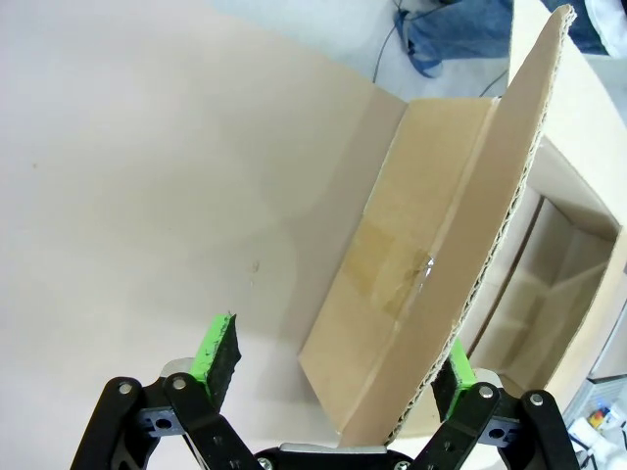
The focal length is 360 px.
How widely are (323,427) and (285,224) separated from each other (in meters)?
0.239

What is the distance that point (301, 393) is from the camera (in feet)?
1.092

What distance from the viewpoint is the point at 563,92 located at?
0.204m

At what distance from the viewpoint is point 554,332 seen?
39.3 cm

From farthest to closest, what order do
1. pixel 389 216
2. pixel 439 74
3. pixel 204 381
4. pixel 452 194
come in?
pixel 439 74 → pixel 389 216 → pixel 452 194 → pixel 204 381

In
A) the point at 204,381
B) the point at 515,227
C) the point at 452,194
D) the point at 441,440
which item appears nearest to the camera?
the point at 441,440

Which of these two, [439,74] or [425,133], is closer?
[425,133]

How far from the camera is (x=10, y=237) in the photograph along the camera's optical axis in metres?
0.201

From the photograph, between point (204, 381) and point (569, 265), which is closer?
point (204, 381)

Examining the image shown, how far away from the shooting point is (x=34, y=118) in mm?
186

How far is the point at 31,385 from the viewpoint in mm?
234

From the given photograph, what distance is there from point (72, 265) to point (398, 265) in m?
0.239

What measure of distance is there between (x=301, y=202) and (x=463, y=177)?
128 mm

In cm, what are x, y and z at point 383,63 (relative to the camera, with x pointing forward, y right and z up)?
(106.0, 23.0, 58.6)

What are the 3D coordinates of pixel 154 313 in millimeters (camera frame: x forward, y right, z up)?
(260, -128, -59)

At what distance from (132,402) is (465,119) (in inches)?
8.97

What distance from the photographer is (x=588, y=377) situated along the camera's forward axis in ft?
3.779

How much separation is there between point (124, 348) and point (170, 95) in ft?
0.668

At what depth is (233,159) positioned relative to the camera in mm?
248

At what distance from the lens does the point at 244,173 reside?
0.254m

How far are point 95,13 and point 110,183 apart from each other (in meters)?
0.128

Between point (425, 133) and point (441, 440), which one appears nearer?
point (441, 440)

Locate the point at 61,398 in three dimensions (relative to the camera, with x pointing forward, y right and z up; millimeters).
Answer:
(248, -236, -147)
